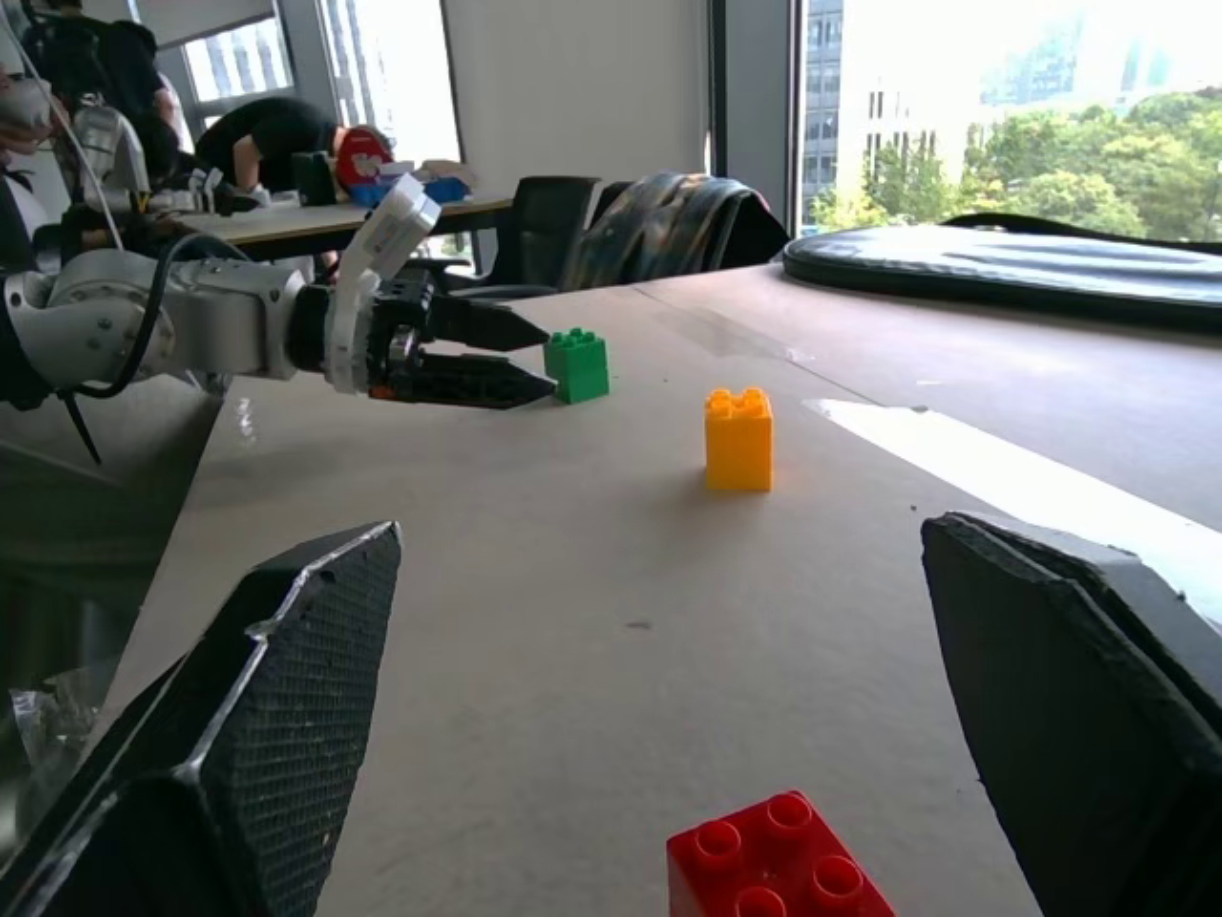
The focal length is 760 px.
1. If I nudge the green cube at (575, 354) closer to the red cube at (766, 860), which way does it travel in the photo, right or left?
Right
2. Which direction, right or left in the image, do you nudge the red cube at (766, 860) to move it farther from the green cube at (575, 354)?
Right
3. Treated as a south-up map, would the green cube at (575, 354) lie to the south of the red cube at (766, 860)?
Yes
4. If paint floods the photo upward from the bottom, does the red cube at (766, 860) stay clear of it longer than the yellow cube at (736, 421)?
No
